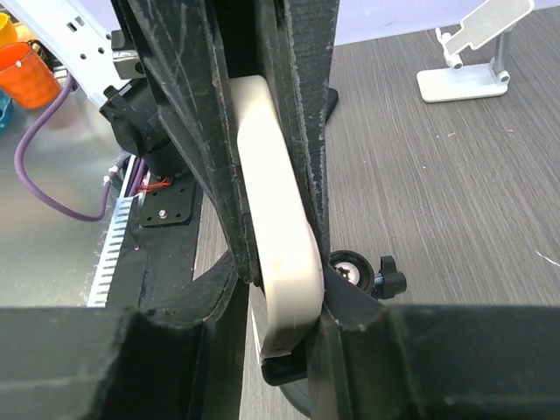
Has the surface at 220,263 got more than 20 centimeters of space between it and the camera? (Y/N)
N
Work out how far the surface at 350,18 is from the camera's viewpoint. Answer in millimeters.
Looks like 619 millimeters.
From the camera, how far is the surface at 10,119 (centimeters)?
Estimated at 63.6 centimeters.
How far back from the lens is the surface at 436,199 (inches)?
15.5 inches.
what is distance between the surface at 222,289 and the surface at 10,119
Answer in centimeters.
It's about 75.9 centimeters.
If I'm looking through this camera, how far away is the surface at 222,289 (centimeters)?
It's 9.1 centimeters away.
